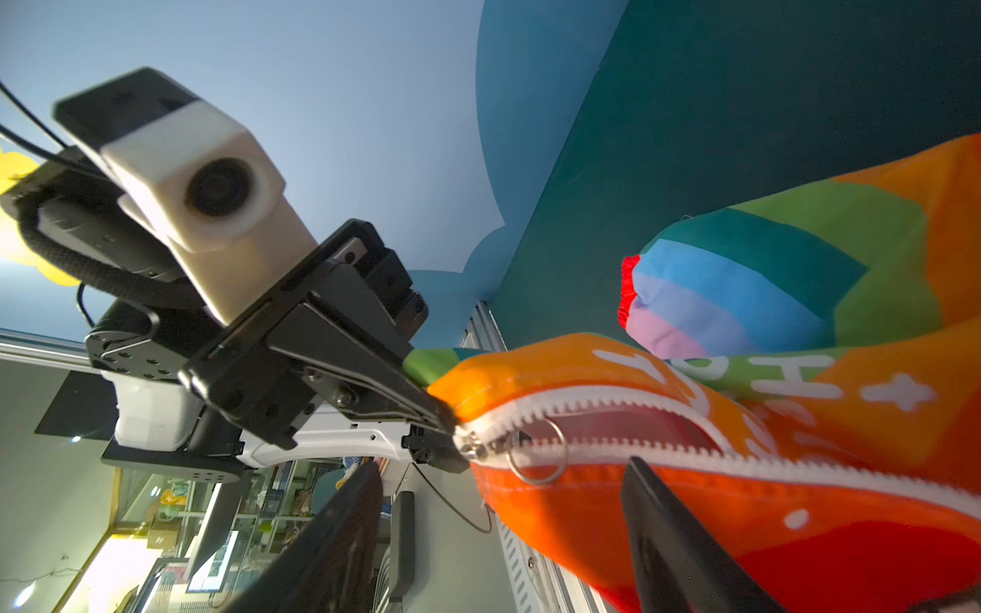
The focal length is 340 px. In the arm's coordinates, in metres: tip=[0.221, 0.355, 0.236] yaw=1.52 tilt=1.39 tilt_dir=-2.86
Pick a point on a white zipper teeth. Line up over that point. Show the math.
White zipper teeth: at (539, 452)
Going straight down, the gripper lands at: (862, 533)
Offset right in the image ≈ 0.002 m
Offset up in the image ≈ 0.008 m
Image right, in the arm's axes = (cos(yaw), sin(yaw)) = (cos(1.52), sin(1.52)) = (0.051, 0.999)
Image up, in the arm's axes = (-sin(yaw), cos(yaw)) = (-0.999, 0.051)
Move = offset right × image right + offset up × image up = 0.002 × (0.051, 0.999) + 0.008 × (-0.999, 0.051) = (-0.008, 0.002) m
Target = tip + move = (0.221, 0.355) + (-0.008, 0.002) = (0.213, 0.357) m
Distance to move = √((-0.008)² + 0.002²) = 0.008 m
Lined up before moving (within 0.02 m)? 0.008 < 0.02, so yes
